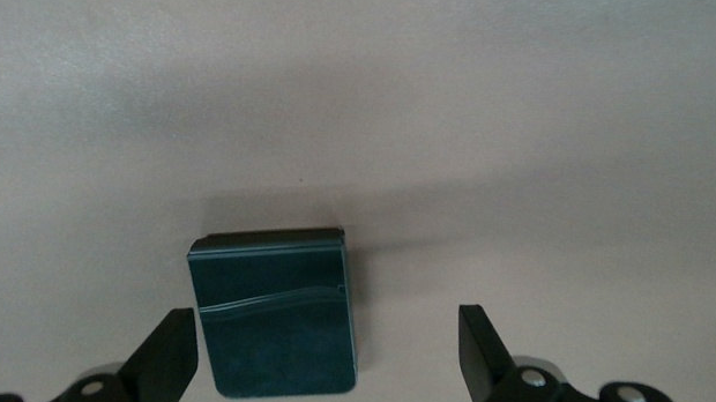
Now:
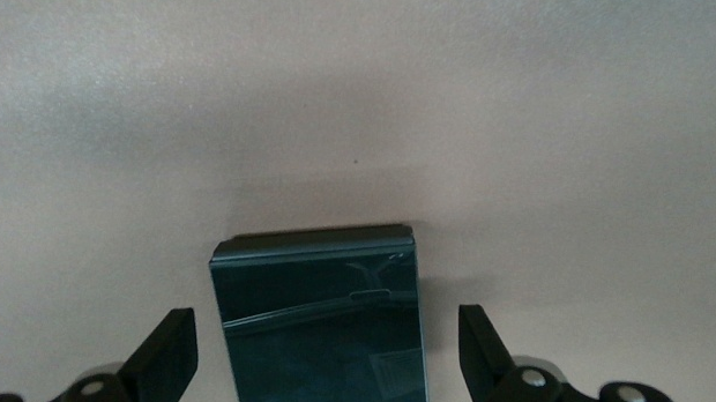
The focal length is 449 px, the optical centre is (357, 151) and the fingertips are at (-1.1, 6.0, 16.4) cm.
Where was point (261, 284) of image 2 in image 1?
[229, 275]
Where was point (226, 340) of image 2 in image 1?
[202, 322]
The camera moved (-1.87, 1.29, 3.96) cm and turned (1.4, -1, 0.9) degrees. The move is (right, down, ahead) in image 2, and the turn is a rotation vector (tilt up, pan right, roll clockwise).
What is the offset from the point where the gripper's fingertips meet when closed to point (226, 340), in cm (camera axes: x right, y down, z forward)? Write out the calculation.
Match in image 1: (202, 322)
Lens distortion: small, but the parallax is too slight for a reliable depth
Depth ≈ 15.8 cm
Right of the camera = (x − centre x) × depth ÷ focal length = (226 − 357) × 15.8 ÷ 449 = -4.6 cm
Down from the camera = (y − centre y) × depth ÷ focal length = (340 − 151) × 15.8 ÷ 449 = 6.7 cm
Offset = (right, down, depth) − fingertips = (-4.6, 6.7, 15.8) − (-1.1, 6.0, 16.4) = (-3.5, 0.7, -0.6) cm
Would closing now pinch that exact spot? maybe
